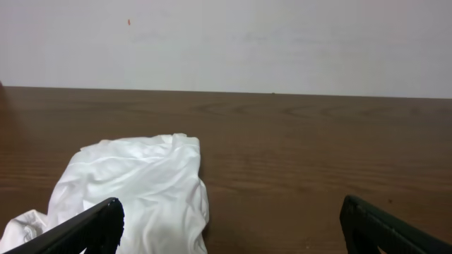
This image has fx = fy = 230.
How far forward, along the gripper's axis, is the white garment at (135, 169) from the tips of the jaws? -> 15.8 cm
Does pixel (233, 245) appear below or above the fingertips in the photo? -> below
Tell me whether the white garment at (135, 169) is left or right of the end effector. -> left
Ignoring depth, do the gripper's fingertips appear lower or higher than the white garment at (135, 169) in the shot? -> lower
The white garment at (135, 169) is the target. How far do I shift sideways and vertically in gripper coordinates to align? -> left by 11.2 cm, then down by 9.8 cm
